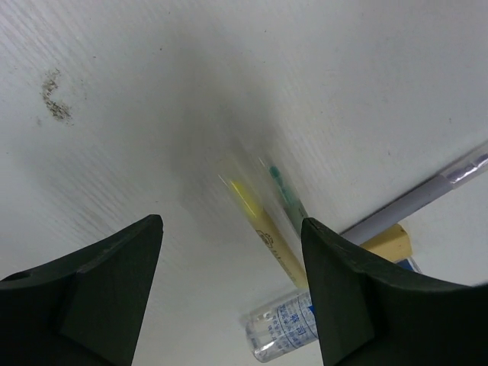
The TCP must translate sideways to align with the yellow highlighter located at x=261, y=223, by 0.7 in right.
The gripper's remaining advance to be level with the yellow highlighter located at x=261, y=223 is 0.5 in.
